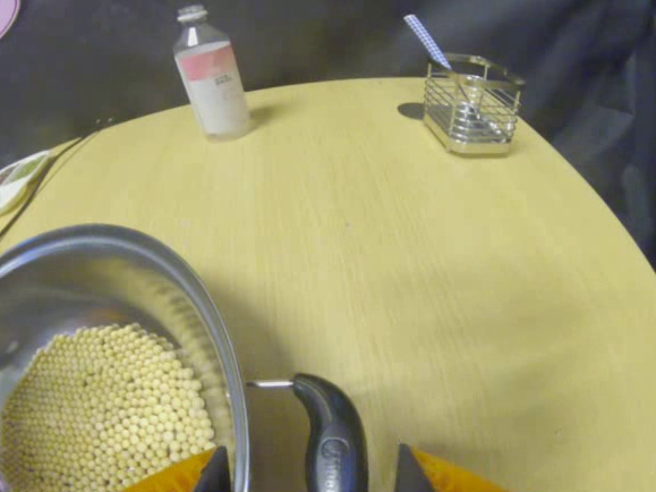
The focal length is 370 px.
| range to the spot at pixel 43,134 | 496 millimeters |
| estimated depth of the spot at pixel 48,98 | 442 millimeters |
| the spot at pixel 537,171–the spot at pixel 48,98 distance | 723 millimeters |
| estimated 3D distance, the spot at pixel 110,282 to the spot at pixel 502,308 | 243 millimeters |
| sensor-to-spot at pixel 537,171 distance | 319 millimeters |
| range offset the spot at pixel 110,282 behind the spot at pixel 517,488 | 62 millimeters |
